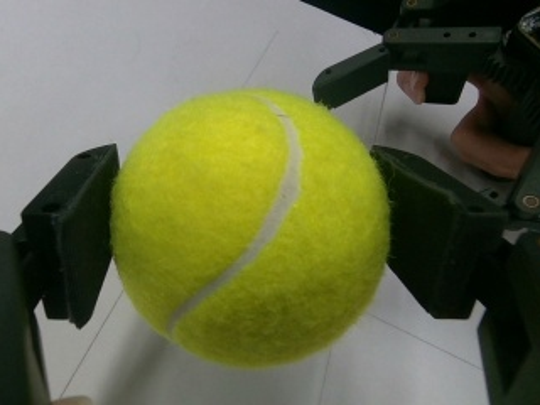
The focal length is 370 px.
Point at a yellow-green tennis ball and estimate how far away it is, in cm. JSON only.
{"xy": [250, 199], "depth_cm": 7.1}
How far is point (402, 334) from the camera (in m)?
0.173
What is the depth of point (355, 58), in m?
0.183
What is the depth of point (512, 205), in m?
0.137
